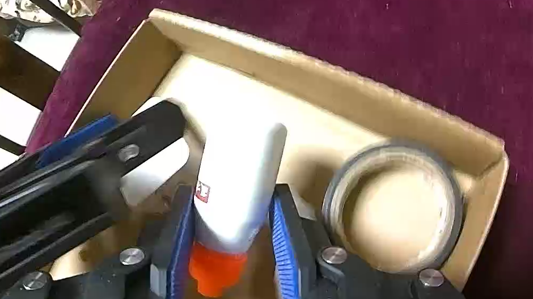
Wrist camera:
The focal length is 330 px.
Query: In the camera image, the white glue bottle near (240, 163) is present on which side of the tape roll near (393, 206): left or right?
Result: left
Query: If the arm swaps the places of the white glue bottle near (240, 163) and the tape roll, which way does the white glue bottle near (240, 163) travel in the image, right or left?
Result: right
